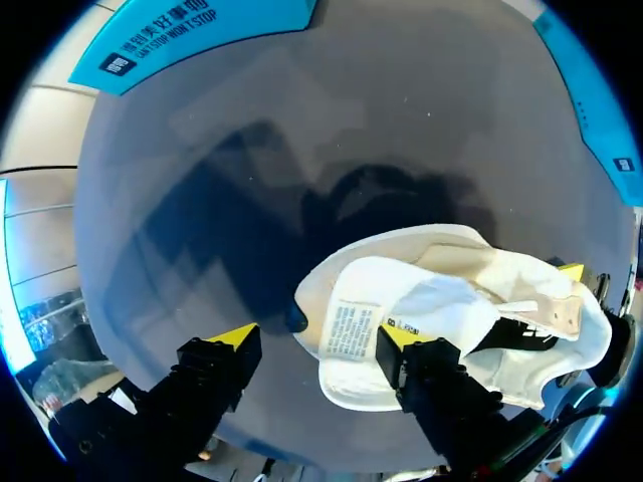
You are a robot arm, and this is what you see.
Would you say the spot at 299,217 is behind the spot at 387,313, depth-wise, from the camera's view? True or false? True.
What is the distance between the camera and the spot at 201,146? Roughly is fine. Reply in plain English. It's 16 centimeters away.
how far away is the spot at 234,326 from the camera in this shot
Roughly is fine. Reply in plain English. It's 19 centimeters away.
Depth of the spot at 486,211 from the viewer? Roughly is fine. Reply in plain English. Its depth is about 14 centimeters.
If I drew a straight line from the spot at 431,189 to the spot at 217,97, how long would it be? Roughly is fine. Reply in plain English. Roughly 21 centimeters.
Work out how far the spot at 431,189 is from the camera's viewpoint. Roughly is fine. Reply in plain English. Roughly 14 centimeters from the viewpoint.
